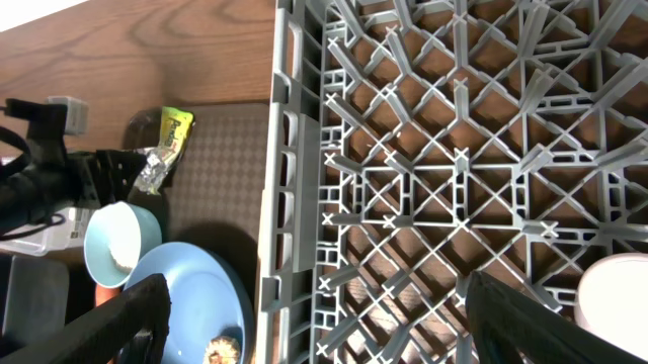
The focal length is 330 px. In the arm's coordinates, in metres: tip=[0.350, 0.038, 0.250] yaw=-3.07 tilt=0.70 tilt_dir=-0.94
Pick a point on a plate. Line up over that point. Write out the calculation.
Plate: pixel (210, 299)
Where the gripper would land: (426, 251)
Error right in the image ≈ -0.271 m
Error up in the image ≈ -0.069 m
Image right, in the arm's axes = (cos(yaw), sin(yaw)) = (cos(-3.07), sin(-3.07)) = (-0.997, -0.072)
Image up, in the arm's axes = (-sin(yaw), cos(yaw)) = (0.072, -0.997)
Move = error right × image right + error up × image up = -0.271 × (-0.997, -0.072) + (-0.069) × (0.072, -0.997) = (0.265, 0.088) m
Goal = tip + move = (0.350, 0.038) + (0.265, 0.088) = (0.615, 0.126) m
Distance to move = √(0.265² + 0.088²) = 0.279 m
Lined up before moving (within 0.02 m)? 0.279 ≥ 0.02, so no
